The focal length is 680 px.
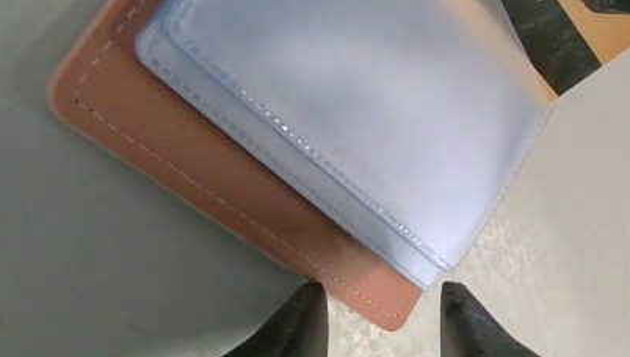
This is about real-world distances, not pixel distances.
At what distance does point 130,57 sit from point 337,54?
36 mm

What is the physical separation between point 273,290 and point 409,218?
0.033m

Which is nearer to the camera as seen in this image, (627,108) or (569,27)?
(569,27)

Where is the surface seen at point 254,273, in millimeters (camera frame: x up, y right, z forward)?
(-20, -12, 139)

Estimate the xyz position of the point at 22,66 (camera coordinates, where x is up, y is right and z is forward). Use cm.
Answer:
(1.6, -4.1, 10.2)

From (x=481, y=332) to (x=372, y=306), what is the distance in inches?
2.08

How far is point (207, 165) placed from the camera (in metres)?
0.118

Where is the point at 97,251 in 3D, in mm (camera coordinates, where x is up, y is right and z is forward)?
(-13, -36, 118)

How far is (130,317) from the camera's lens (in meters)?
0.126

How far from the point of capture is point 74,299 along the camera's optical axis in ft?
0.388

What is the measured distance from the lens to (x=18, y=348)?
116 millimetres

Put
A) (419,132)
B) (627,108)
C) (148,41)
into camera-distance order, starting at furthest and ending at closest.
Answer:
(627,108) > (419,132) > (148,41)

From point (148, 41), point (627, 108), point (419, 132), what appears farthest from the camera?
point (627, 108)

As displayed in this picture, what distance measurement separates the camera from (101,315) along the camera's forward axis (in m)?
0.122

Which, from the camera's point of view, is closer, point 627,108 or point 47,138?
point 47,138

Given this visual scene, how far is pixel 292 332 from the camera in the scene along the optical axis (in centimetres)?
10.8

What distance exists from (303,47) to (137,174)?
3.5cm

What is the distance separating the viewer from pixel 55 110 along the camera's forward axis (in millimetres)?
103

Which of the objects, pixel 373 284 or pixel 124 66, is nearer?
pixel 124 66

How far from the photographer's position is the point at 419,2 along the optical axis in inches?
5.08

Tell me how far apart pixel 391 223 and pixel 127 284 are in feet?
0.177

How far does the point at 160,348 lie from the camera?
0.132 metres

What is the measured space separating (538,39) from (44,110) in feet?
0.336
